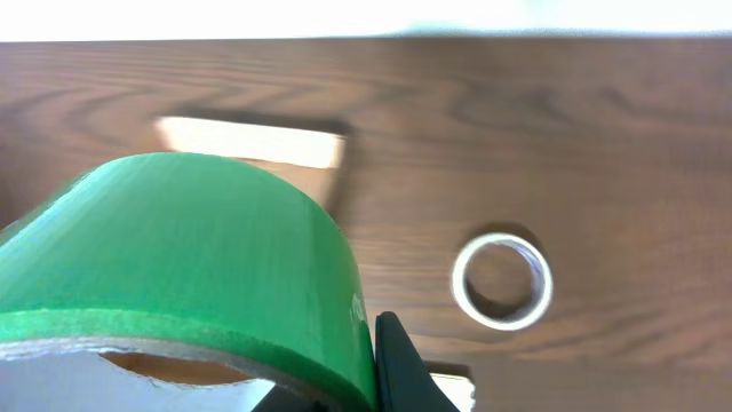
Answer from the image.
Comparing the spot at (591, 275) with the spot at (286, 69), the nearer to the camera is the spot at (591, 275).
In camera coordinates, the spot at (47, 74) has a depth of 451 mm.
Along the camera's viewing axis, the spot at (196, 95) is 434 mm out.
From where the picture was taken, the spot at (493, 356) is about 367 mm away.
